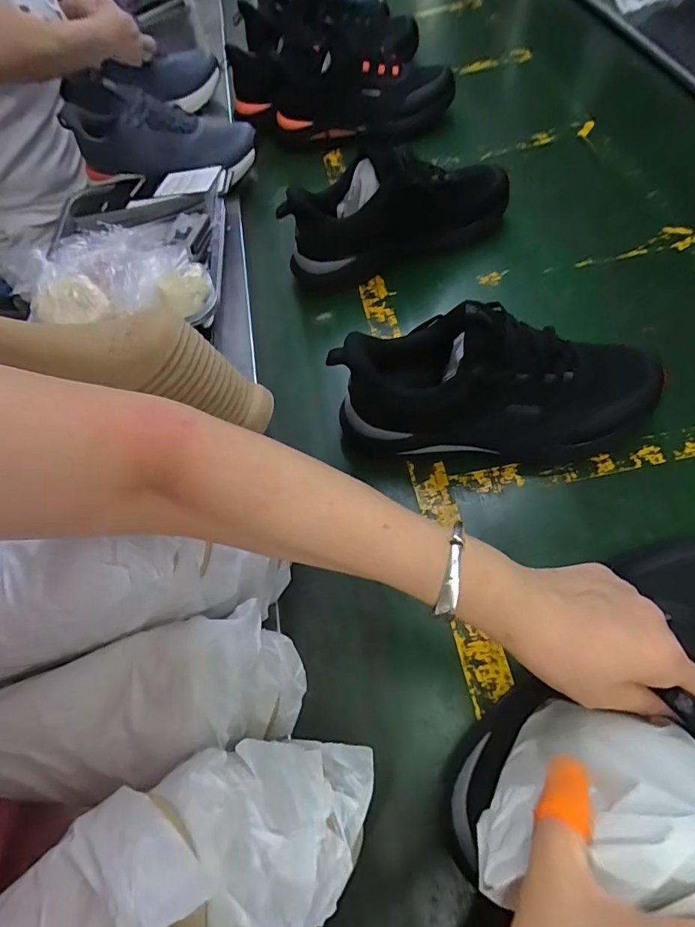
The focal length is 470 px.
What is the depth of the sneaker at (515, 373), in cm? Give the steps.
Opposite edges: (325, 359), (664, 383)
True span across the view ≈ 32.9 cm
Apparent span = √((664 - 325)² + (383 - 359)²) = 340 px
Depth = focal length × true span / apparent span = 470 × 32.9 / 340 = 45.5 cm
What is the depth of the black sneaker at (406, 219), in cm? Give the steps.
Opposite edges: (291, 256), (509, 179)
True span across the view ≈ 31.0 cm
Apparent span = √((509 - 291)² + (256 - 179)²) = 231 px
Depth = focal length × true span / apparent span = 470 × 31.0 / 231 = 63.1 cm
